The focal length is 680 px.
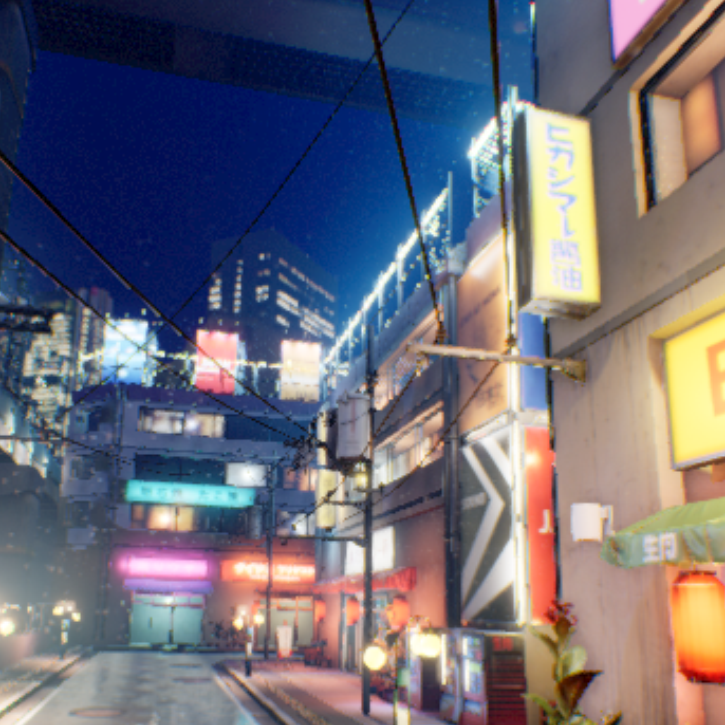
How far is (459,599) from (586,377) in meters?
9.70

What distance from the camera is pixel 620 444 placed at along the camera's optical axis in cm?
763

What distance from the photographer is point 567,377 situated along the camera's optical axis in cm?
883

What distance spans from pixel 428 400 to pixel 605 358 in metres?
12.6

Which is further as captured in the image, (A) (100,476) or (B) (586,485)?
(A) (100,476)

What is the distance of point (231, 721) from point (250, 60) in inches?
1093

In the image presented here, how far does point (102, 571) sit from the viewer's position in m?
36.8

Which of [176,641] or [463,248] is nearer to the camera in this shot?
[463,248]

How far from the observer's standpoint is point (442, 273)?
19.6m

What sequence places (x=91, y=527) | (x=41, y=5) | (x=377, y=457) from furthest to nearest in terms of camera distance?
1. (x=91, y=527)
2. (x=41, y=5)
3. (x=377, y=457)

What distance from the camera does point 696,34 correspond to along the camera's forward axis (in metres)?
7.81

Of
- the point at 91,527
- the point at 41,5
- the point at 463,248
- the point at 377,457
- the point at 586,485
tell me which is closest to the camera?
the point at 586,485

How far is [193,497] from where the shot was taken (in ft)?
132

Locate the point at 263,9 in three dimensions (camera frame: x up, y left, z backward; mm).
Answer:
(12886, 3840, -27362)

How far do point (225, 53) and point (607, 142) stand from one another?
85.9 ft

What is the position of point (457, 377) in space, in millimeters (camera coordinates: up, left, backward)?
(-540, -2540, -18800)

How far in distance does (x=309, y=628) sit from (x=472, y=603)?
3011 cm

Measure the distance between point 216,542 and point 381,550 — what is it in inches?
749

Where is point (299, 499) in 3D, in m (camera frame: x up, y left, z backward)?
(-8.92, 4.08, -42.04)

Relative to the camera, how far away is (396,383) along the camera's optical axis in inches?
1063

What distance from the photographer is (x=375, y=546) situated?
2451 centimetres

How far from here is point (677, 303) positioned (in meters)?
7.18

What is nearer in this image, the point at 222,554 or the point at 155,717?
the point at 155,717
